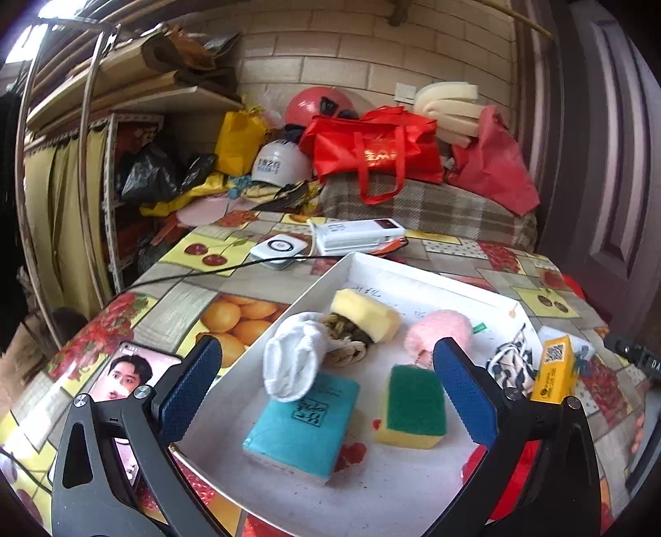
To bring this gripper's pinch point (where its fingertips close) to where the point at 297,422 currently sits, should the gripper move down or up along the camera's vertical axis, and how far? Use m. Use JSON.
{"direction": "down", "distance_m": 0.050}

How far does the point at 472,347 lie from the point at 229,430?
0.248 m

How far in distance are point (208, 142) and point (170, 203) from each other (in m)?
0.315

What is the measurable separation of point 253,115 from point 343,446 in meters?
0.924

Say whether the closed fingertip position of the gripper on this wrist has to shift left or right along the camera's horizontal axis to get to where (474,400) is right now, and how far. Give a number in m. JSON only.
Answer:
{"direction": "right", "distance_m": 0.051}

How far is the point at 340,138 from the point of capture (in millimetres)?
632

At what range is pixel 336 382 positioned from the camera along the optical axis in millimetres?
153

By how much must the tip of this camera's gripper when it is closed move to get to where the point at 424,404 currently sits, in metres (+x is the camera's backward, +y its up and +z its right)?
(-0.011, -0.053, 0.064)

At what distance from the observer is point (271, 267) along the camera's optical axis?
0.349 metres

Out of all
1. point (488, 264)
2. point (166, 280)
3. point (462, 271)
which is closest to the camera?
point (166, 280)

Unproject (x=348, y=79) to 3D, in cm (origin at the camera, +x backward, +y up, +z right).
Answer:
(-80.8, 76.7, 8.5)

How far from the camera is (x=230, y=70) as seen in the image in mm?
749

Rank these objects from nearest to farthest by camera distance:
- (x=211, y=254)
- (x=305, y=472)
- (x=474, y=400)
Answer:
1. (x=474, y=400)
2. (x=305, y=472)
3. (x=211, y=254)

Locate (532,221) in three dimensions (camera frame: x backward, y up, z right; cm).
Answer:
(-60.3, 15.7, 65.2)

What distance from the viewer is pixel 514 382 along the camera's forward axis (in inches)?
5.16

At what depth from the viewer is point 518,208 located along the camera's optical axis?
1.929 feet

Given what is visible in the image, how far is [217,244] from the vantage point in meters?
0.388

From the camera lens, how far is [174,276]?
11.35 inches

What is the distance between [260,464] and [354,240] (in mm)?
343

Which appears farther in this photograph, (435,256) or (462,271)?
(435,256)

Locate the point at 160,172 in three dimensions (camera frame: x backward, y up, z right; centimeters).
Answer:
(-66.7, 32.6, -55.3)

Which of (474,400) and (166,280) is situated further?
(166,280)

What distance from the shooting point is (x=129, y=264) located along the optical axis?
782mm

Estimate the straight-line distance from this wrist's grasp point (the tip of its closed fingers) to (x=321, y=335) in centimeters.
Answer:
1.9

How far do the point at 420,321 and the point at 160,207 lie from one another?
37.93 inches

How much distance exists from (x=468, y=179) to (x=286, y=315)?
73.7 cm
